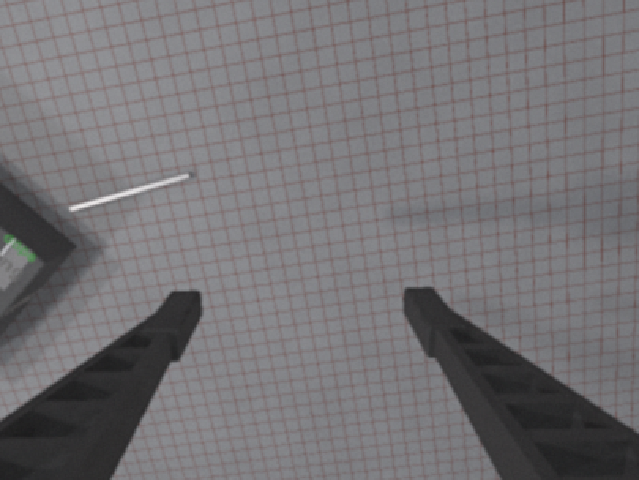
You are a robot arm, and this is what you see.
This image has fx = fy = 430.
Range to pixel (x=388, y=433)? -> Pixel (x=388, y=433) sits about 31.0 centimeters away.
Estimate the distance between the camera and pixel (x=270, y=27). -> Estimated at 23.4 centimeters.
Quick one: pixel (x=160, y=157) nearer the lens than pixel (x=231, y=442)? (yes/no) -> yes
